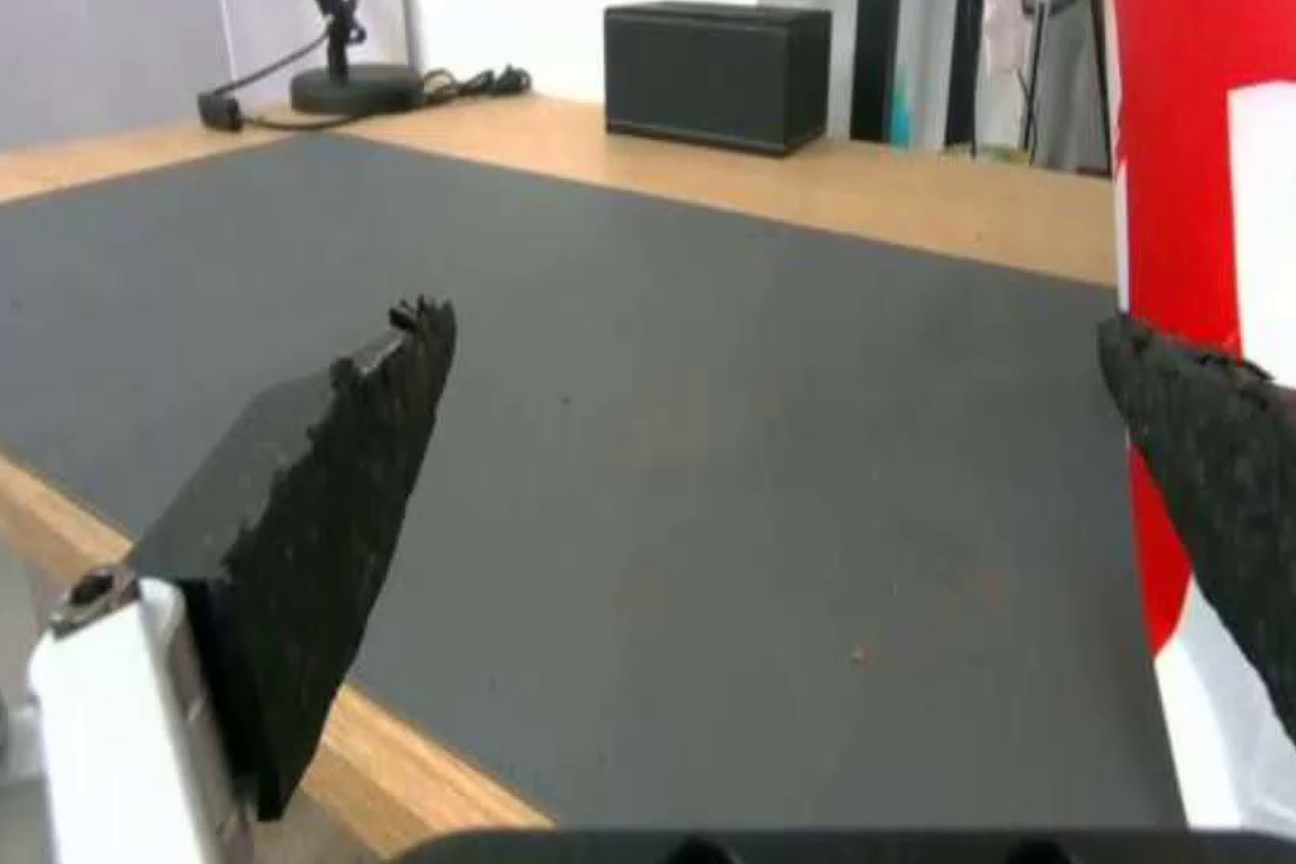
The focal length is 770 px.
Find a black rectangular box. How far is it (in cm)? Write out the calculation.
Position in the image: (700, 71)
Edge pixels: (606, 70), (826, 83)
Span in the image = √((826 − 606)² + (83 − 70)²) = 220 px
Real span ≈ 22.4 cm
Distance from the camera = focal length × real span / span in the image = 770 × 22.4 / 220 = 78.4 cm
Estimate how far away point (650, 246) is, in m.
0.53
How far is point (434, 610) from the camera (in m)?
0.26
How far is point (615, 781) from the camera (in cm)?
20.5
